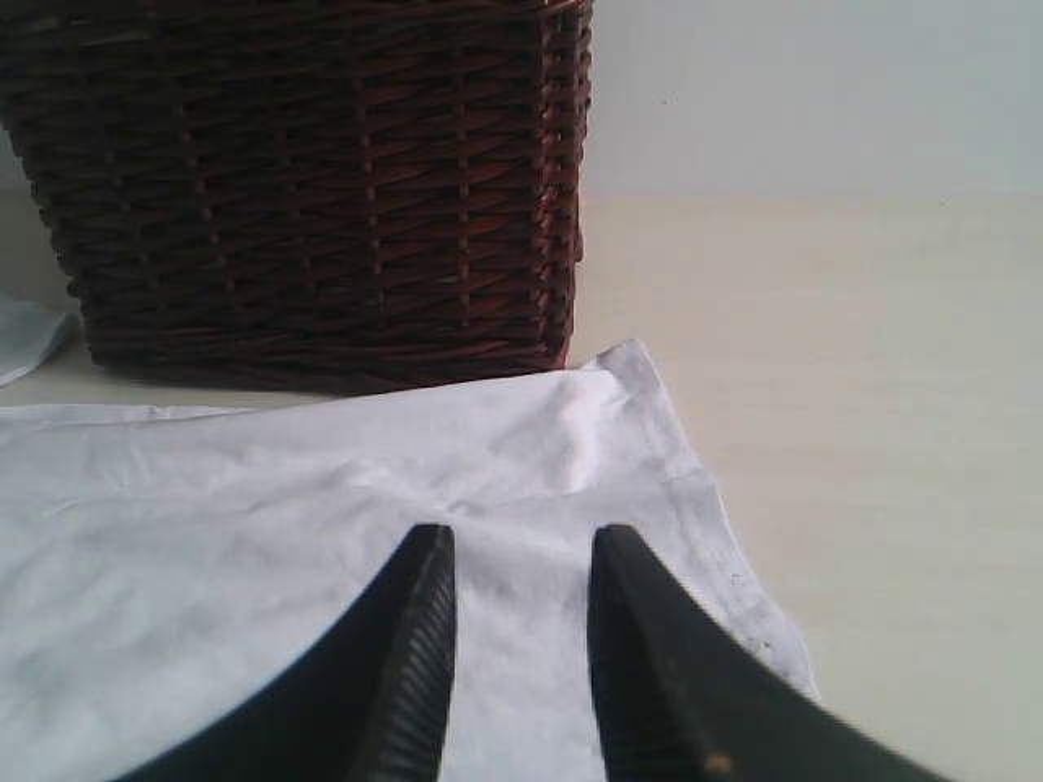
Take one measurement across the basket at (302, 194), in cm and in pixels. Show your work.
Real size ≈ 26.8 cm
Opposite edges: (35, 195), (577, 195)
Apparent size = 577 - 35 = 542 px
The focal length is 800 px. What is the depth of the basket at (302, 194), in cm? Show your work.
Distance from the camera = focal length * real size / apparent size = 800 * 26.8 / 542 = 39.6 cm
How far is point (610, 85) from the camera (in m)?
0.65
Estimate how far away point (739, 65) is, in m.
0.64
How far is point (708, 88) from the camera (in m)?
0.65
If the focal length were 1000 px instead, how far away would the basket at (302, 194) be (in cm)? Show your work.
Distance from the camera = focal length * real size / apparent size = 1000 * 26.8 / 542 = 49.4 cm
